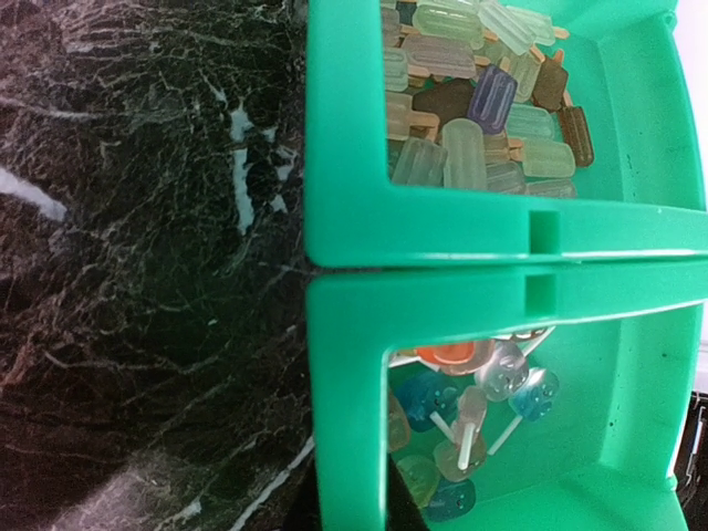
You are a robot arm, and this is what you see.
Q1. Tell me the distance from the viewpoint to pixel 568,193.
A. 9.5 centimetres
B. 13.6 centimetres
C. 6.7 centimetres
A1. B.

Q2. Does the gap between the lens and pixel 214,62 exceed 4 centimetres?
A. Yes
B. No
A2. A.

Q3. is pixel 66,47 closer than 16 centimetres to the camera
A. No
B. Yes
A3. B.

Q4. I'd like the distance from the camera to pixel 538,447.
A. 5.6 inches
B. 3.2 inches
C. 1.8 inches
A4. A.

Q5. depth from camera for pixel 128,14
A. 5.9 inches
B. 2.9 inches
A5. B.

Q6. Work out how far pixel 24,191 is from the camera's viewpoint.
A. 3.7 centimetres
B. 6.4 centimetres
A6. B.

